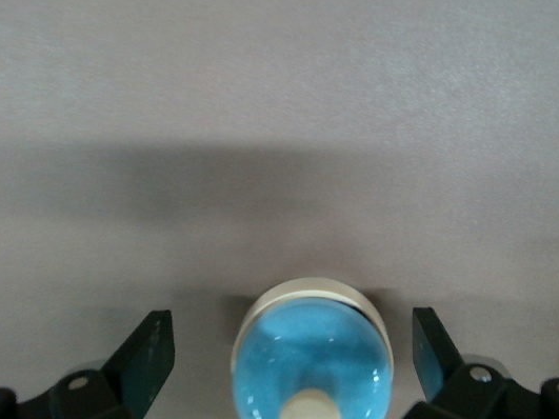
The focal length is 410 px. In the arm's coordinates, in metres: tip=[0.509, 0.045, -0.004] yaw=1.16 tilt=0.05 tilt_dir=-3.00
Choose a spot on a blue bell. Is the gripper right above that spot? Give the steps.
Blue bell: pixel (312, 355)
Spot straight below the gripper: (292, 316)
Error right in the picture ≈ 0.009 m
Error up in the picture ≈ 0.002 m
Picture right, in the arm's axes = (cos(yaw), sin(yaw)) = (cos(1.16), sin(1.16)) = (0.399, 0.917)
Picture up, in the arm's axes = (-sin(yaw), cos(yaw)) = (-0.917, 0.399)
Move = error right × picture right + error up × picture up = 0.009 × (0.399, 0.917) + 0.002 × (-0.917, 0.399) = (0.002, 0.009) m
New position = tip + move = (0.509, 0.045) + (0.002, 0.009) = (0.511, 0.054) m
Distance to move = √(0.002² + 0.009²) = 0.009 m
Lined up (within 0.02 m)? 0.009 < 0.02, so yes
